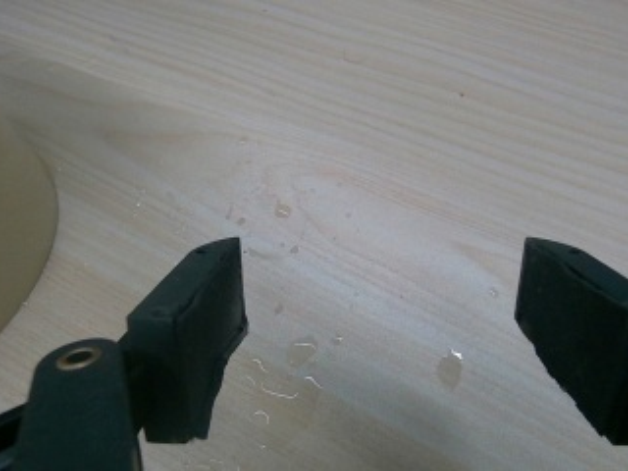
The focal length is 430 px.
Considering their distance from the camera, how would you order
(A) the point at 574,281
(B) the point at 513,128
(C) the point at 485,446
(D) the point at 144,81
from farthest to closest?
(D) the point at 144,81 → (B) the point at 513,128 → (C) the point at 485,446 → (A) the point at 574,281

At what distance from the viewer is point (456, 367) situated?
132mm

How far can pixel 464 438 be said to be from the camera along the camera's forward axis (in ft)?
0.398

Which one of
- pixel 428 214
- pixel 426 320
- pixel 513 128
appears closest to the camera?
pixel 426 320

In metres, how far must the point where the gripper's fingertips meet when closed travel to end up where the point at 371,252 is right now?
0.045

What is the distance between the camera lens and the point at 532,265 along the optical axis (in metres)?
0.090

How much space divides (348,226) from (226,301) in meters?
0.082

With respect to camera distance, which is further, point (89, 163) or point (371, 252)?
point (89, 163)

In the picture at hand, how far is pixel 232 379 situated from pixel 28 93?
0.172m

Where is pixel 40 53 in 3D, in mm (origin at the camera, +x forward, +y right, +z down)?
(225, -138, -92)

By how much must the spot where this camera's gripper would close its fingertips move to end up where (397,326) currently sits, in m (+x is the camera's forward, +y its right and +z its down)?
(0.029, 0.011, 0.024)

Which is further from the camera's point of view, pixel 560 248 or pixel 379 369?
pixel 379 369

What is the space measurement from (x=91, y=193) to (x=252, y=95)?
8.3cm

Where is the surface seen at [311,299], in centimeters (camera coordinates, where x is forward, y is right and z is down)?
(14.7, -0.1, 2.2)

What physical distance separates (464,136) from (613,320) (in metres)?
0.136

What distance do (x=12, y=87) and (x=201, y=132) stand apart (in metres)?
0.098

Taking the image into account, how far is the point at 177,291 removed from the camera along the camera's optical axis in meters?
0.074

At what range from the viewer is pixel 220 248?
0.302ft

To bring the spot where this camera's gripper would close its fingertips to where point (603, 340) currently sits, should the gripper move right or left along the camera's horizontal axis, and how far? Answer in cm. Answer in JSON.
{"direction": "right", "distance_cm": 3.3}

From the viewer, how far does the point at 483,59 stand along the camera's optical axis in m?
0.218

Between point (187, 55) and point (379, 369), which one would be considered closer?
point (379, 369)

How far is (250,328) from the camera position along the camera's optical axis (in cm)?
14.2

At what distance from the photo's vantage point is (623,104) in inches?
7.80

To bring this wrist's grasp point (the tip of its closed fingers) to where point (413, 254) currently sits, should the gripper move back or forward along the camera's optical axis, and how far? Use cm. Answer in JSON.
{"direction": "forward", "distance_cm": 4.4}

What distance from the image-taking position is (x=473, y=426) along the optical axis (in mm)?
123

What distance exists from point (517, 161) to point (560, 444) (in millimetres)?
112

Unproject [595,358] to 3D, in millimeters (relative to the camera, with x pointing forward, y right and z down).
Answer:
(71, 49, 21)
